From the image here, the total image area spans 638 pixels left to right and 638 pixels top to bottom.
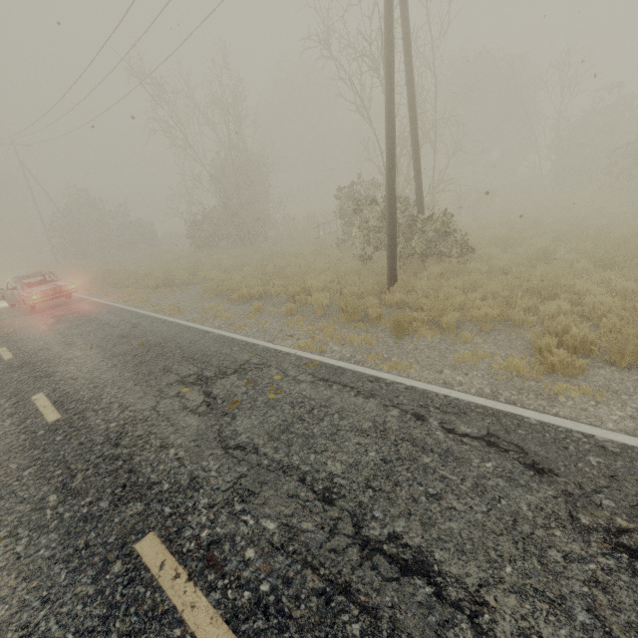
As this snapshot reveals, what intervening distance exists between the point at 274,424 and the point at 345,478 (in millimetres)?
1346

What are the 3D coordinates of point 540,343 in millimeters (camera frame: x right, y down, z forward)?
(3930, 433, 5652)

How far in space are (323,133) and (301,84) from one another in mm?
5976

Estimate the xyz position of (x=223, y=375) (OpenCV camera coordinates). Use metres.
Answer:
(-1.75, 1.04, 5.87)

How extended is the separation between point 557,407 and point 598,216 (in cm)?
1462

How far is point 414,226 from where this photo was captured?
1055cm

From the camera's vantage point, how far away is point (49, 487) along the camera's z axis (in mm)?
3846

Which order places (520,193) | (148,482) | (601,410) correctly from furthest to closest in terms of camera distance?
(520,193), (601,410), (148,482)

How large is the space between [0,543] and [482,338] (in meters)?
7.15

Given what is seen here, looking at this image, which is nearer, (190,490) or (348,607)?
(348,607)

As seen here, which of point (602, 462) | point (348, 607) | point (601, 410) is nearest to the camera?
point (348, 607)

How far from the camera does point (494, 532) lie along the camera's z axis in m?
2.63

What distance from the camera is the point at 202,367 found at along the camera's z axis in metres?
6.30

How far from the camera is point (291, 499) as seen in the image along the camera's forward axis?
319 cm

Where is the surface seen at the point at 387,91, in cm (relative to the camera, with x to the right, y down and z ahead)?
(172, -572, 802)

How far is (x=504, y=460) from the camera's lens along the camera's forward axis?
330 cm

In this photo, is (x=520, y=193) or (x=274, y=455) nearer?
(x=274, y=455)

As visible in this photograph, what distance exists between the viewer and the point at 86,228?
108ft

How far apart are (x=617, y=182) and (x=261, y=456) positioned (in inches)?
990

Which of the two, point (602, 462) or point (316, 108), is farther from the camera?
point (316, 108)

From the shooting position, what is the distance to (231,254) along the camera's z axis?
20125 millimetres

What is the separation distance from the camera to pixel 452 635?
207 centimetres
